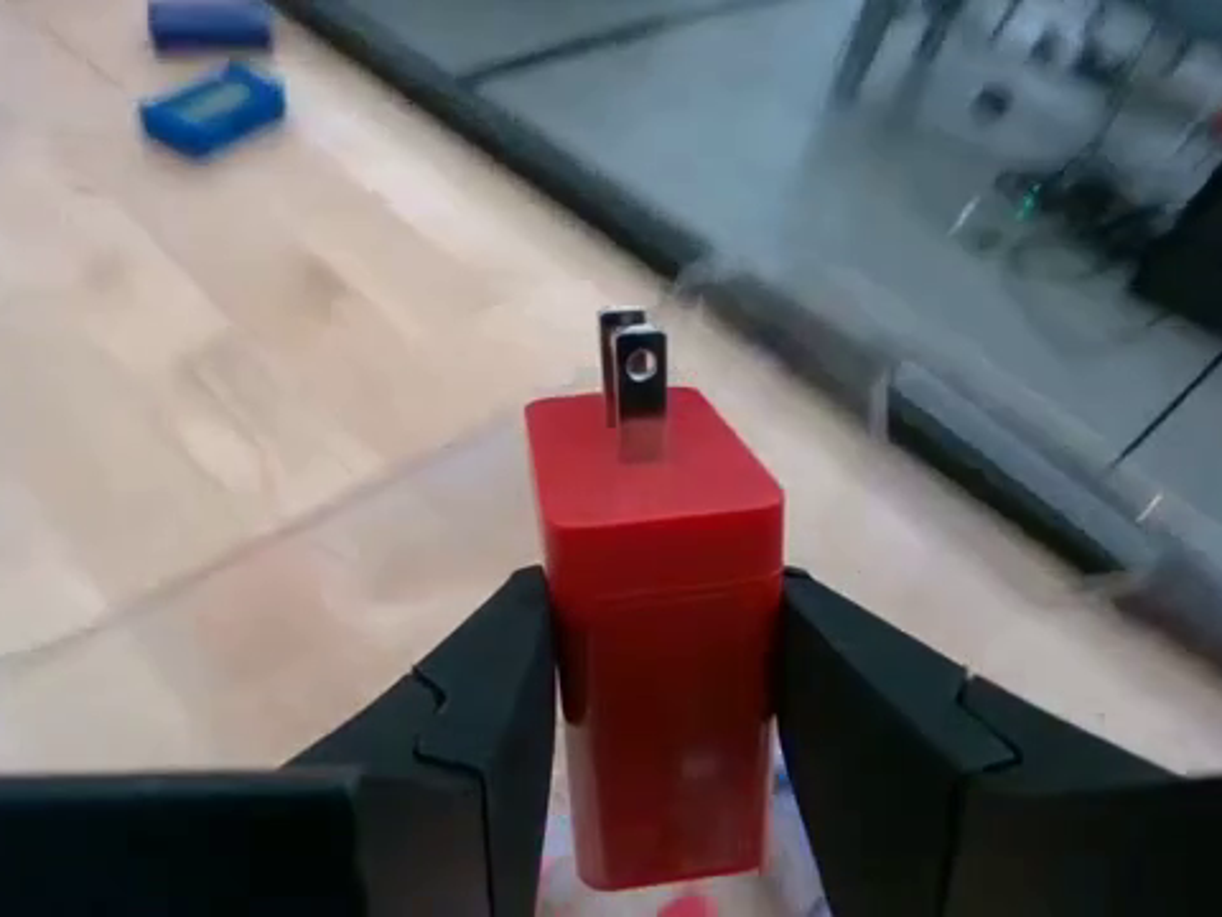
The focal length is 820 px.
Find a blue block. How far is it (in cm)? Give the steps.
Pixel: (227, 105)
Edges: (154, 139), (279, 82)
Size in the image = sqrt((279 - 154)^2 + (139 - 82)^2) = 137 px
Real size ≈ 6.6 cm
Depth = focal length * real size / size in the image = 820 * 6.6 / 137 = 39.5 cm
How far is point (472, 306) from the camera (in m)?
0.34
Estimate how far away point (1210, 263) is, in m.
1.97
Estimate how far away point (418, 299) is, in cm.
34.1
